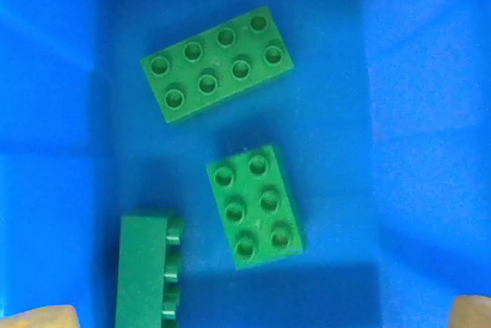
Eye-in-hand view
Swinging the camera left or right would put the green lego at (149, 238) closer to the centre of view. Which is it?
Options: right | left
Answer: left
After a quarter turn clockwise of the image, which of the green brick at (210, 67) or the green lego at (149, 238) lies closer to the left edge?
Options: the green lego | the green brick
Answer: the green lego
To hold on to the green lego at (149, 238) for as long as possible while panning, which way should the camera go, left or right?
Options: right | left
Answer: left
